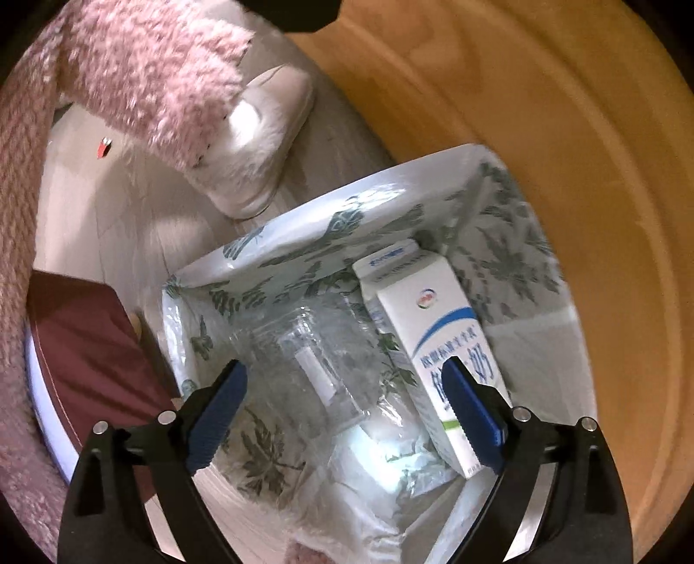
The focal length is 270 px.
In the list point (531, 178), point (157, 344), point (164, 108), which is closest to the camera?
point (531, 178)

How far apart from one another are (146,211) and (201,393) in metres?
0.402

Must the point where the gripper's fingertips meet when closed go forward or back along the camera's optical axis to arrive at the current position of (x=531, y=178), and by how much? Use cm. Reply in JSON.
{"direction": "back", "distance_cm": 2.2}

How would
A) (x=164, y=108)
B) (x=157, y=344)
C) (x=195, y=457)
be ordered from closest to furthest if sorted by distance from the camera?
(x=195, y=457) < (x=164, y=108) < (x=157, y=344)

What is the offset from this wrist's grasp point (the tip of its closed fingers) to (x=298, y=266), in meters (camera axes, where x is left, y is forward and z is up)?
(0.031, 0.039, 0.050)

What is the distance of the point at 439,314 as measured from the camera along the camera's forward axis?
0.208 m

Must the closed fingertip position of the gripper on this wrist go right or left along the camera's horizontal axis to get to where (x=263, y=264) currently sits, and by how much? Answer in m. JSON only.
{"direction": "left", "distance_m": 0.043}

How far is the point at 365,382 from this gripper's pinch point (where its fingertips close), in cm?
13.2

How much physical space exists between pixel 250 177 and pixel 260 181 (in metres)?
0.018

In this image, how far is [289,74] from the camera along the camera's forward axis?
0.273 metres

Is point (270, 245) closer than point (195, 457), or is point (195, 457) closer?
point (195, 457)

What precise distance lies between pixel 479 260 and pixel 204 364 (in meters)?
0.197

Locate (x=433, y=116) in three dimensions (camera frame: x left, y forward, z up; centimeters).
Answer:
(-6.3, 15.6, 12.3)

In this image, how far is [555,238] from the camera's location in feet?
0.355

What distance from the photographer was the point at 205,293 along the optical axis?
0.139 metres

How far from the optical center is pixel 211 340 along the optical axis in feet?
0.497

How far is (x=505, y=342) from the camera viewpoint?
0.603 ft

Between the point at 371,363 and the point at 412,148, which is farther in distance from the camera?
the point at 371,363

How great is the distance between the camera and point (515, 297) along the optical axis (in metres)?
0.155

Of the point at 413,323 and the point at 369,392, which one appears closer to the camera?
the point at 413,323

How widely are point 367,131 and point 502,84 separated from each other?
273 millimetres

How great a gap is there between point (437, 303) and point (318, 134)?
28.2 cm

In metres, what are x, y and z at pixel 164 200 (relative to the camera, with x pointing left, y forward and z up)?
(0.282, 0.332, 0.135)

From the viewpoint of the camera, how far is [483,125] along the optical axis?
119 mm

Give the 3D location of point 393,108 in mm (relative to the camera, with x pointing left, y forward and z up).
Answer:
(-44, 201, 162)

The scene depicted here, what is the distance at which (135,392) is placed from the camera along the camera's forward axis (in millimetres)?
189

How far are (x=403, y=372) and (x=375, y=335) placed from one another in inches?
1.82
